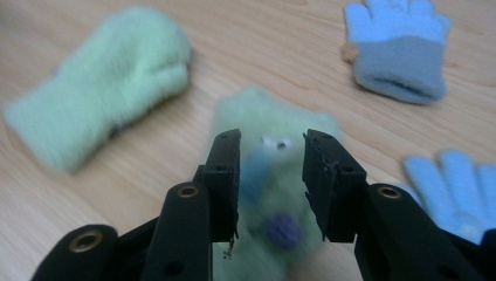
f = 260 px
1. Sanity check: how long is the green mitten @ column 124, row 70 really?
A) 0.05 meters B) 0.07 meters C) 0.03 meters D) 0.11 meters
D
